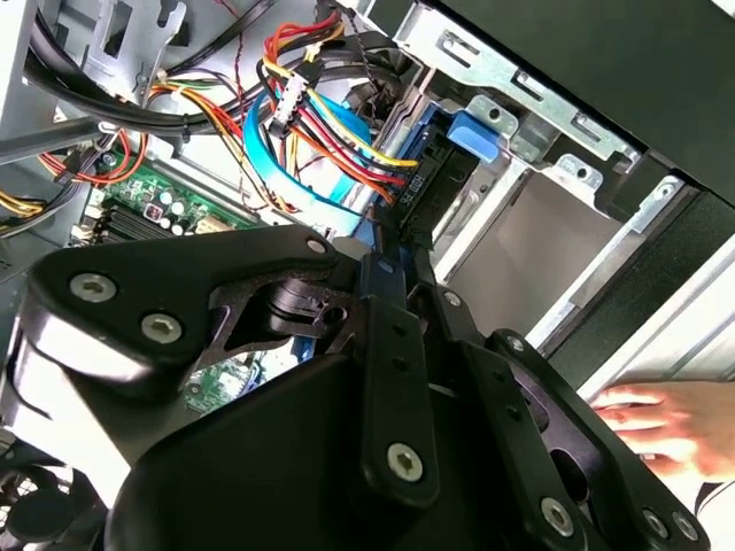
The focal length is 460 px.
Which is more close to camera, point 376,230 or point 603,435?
That's point 603,435.
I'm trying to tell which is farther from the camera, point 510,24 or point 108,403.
Farther: point 510,24
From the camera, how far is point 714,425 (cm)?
Close to 36.1cm.
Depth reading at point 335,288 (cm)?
The depth is 11.3cm.
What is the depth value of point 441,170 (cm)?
15.9cm or so.
